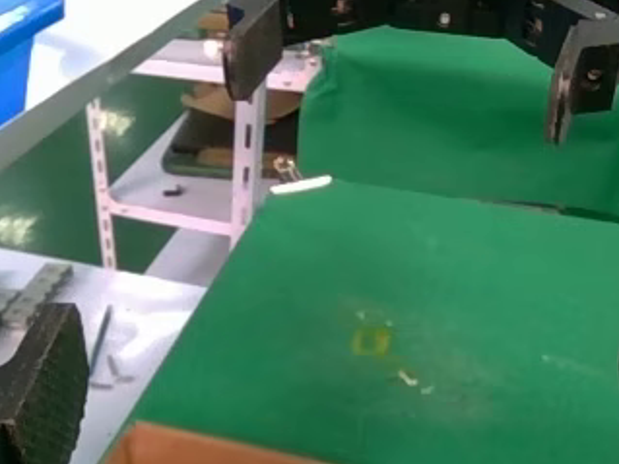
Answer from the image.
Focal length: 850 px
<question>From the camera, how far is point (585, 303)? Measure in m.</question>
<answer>around 0.799 metres</answer>
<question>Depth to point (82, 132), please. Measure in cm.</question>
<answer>around 259.0 centimetres</answer>
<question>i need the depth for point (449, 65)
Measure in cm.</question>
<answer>around 137.5 centimetres</answer>
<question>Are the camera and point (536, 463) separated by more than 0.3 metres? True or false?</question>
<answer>true</answer>
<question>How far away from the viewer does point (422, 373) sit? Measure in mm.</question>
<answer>around 699 millimetres</answer>
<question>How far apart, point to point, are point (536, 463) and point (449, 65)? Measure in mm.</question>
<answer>around 873 millimetres</answer>
